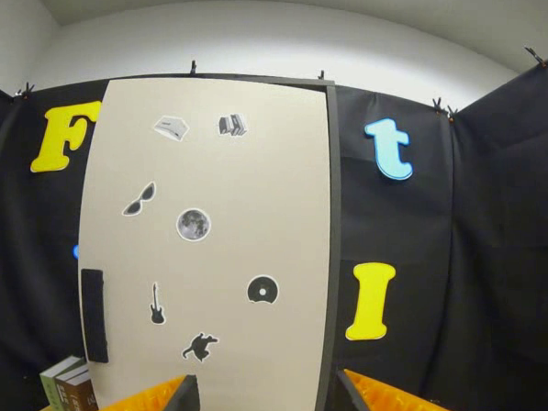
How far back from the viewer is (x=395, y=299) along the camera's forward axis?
885mm

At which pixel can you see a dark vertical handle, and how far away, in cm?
[92, 316], 30.8 cm

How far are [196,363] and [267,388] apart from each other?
0.358 ft

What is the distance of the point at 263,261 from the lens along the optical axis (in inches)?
14.51

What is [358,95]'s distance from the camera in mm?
1025

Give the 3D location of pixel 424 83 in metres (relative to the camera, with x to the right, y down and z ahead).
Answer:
(0.682, -0.652, 1.110)

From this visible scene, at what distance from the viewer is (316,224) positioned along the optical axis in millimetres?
391

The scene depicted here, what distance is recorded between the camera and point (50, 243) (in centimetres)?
67.1

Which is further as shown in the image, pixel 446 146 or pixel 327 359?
pixel 446 146

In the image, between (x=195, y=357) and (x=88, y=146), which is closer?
(x=195, y=357)

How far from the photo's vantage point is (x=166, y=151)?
372 mm

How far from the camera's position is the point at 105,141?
1.177 feet

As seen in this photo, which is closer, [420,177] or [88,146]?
[88,146]

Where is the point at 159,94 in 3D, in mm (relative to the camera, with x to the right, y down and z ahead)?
(-165, -194, 385)

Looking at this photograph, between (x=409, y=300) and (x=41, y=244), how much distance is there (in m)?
1.216

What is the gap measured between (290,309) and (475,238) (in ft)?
2.690

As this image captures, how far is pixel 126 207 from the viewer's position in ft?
1.146

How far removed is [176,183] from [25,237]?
69.9 centimetres
